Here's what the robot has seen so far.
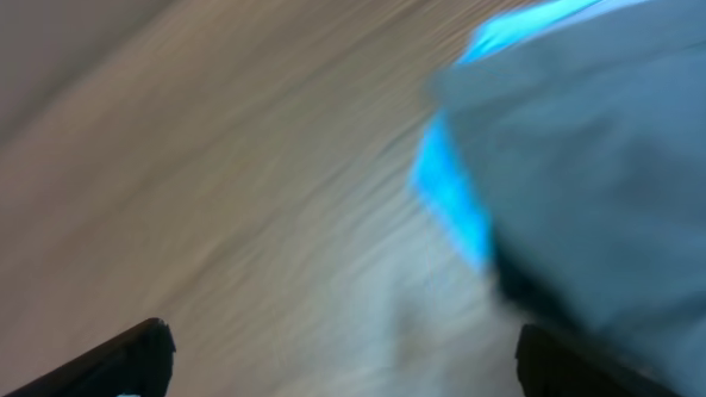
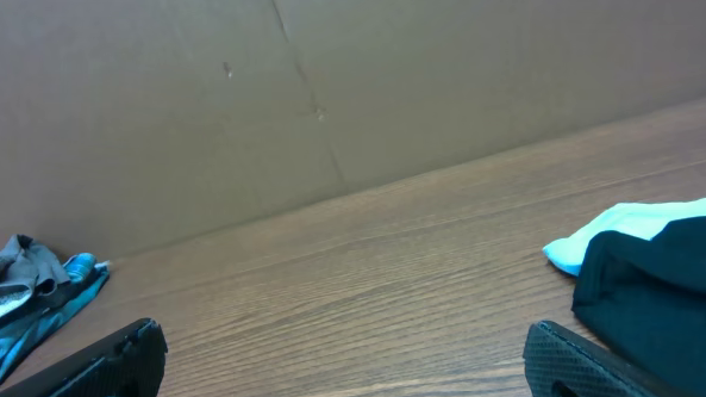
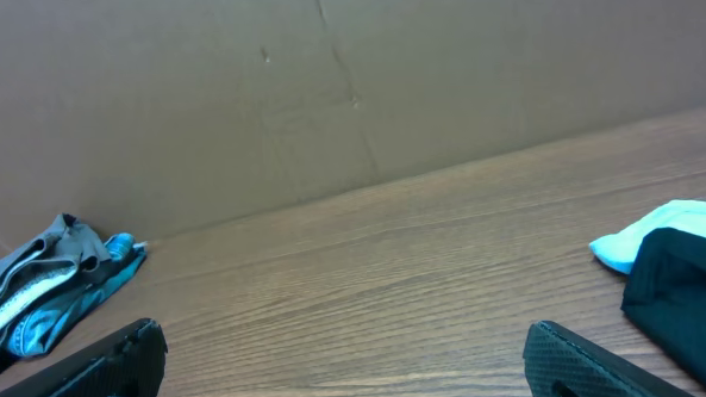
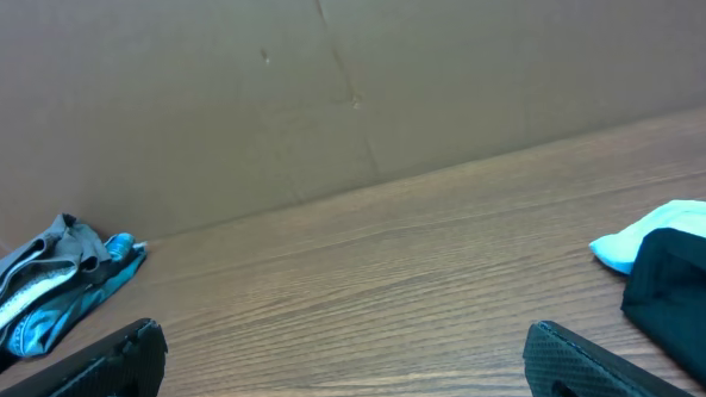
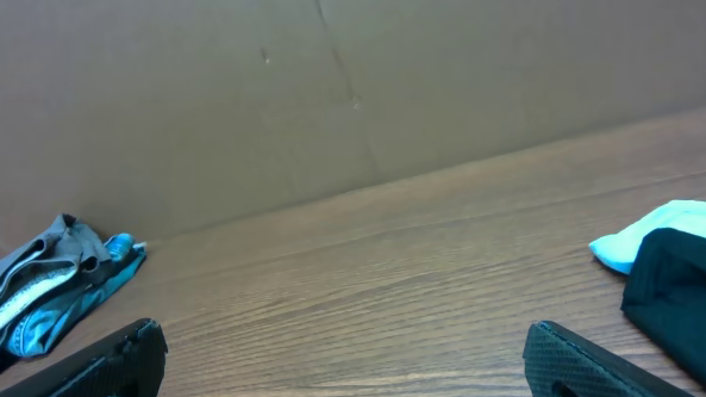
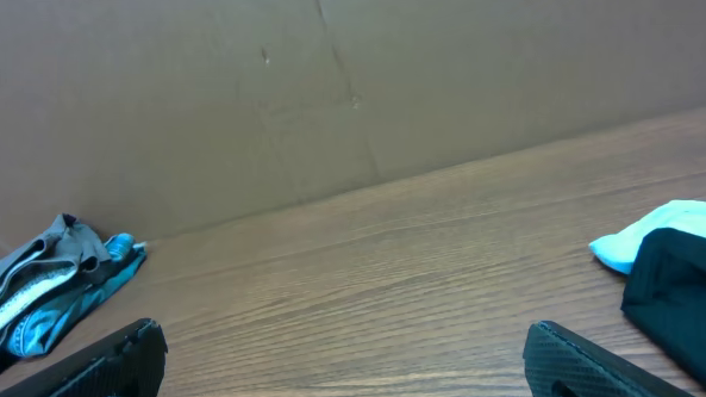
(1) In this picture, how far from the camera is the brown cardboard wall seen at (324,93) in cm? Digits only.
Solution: 59.7
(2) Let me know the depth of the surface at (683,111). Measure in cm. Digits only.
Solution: 55.2
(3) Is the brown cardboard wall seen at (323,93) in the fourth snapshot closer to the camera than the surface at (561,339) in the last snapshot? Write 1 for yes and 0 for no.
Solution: 0
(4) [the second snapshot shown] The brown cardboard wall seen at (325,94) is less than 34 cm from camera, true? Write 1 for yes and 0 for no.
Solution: 0
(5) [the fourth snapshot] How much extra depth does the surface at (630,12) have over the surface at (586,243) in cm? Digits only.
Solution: 13.7
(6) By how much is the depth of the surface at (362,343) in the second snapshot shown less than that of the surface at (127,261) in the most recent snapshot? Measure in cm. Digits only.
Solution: 30.6
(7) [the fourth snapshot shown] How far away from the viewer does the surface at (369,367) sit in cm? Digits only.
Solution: 32.5
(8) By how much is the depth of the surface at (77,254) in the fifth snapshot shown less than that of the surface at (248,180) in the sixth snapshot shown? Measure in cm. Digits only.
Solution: 11.9
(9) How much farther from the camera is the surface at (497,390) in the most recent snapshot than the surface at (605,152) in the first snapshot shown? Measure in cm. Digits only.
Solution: 4.3
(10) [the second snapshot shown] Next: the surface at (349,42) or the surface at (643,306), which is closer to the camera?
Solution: surface at (643,306)
